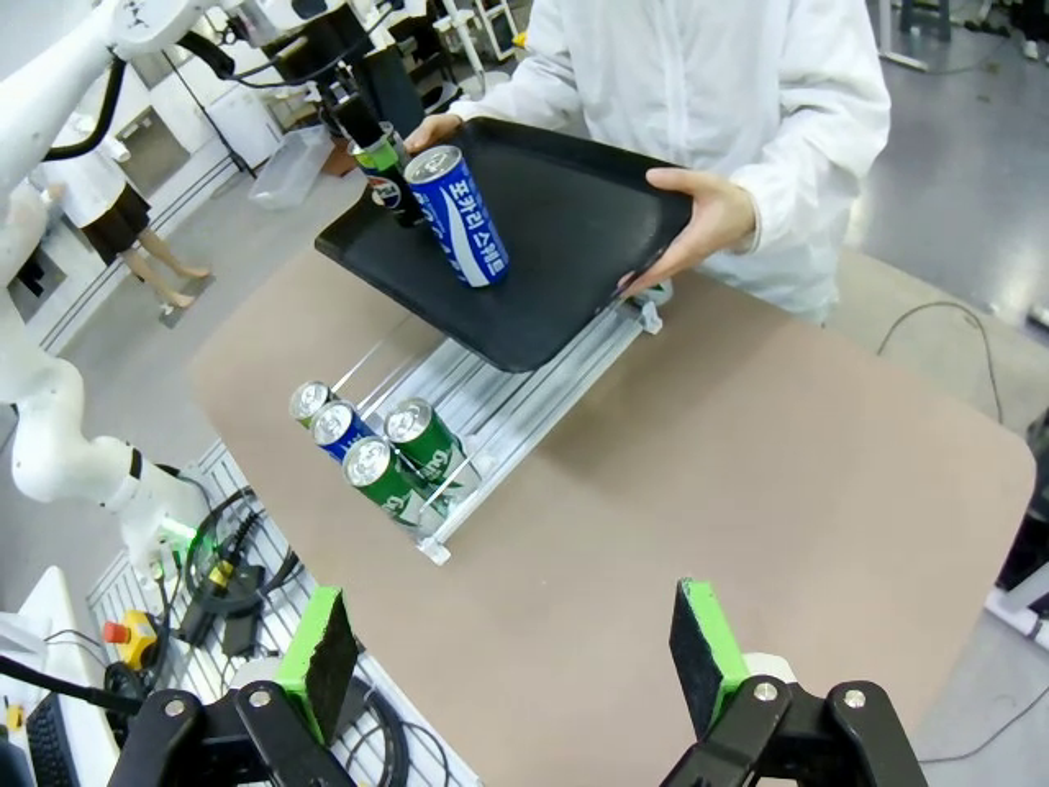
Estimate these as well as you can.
Input: With the gripper opened to 10 cm, will the green cider can at (417, 430) fit between the fingers?
Output: yes
Input: What is the distance between the black tray at (581, 220) and the green cider can at (417, 430), measured point to point? Answer in a sentence.
Output: It's about 26.5 cm.
Input: How far back from the lens is the black tray at (581, 220)? Answer in a sentence.
Output: The camera is 58.1 cm from the black tray at (581, 220).
